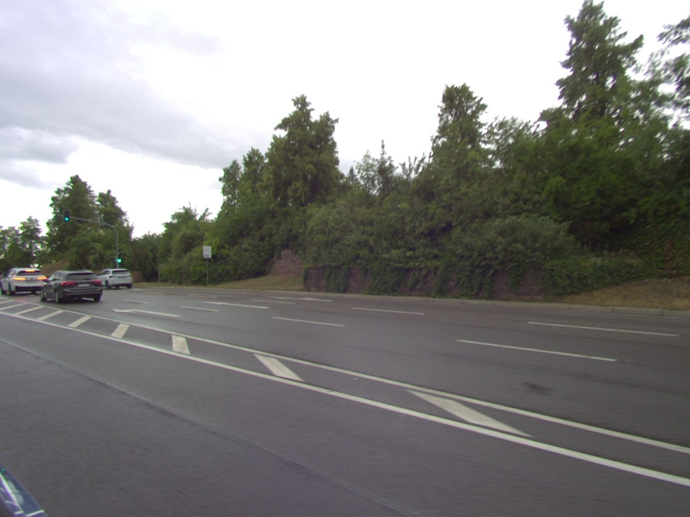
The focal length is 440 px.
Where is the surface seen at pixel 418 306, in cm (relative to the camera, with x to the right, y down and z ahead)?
(273, 175, 1621)

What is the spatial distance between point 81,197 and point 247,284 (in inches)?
2436

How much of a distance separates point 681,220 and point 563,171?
4265mm

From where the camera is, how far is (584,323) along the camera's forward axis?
11.0 metres

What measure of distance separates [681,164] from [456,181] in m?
7.89

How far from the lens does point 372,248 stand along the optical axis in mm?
19827

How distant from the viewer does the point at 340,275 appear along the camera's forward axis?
20922 millimetres

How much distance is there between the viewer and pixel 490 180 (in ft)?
56.7

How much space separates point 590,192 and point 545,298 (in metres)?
4.17

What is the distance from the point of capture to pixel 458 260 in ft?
54.9

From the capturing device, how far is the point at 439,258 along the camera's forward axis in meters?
18.0

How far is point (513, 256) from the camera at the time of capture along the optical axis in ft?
51.1

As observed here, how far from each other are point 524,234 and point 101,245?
51.6 m

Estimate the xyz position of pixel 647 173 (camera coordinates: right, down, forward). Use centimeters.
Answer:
(1051, -289, 1518)

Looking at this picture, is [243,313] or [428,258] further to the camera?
[428,258]

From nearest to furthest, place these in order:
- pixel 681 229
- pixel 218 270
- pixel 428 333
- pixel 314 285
pixel 428 333
pixel 681 229
pixel 314 285
pixel 218 270

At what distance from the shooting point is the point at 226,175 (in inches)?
2529

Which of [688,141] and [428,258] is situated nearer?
[688,141]

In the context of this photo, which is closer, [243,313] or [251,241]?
[243,313]

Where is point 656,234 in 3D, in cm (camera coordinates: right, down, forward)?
(1023, -77, 1435)

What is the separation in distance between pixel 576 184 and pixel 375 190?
10.0 m

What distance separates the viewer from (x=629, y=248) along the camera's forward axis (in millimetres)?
15075

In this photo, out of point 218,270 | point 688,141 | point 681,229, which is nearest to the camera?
point 688,141
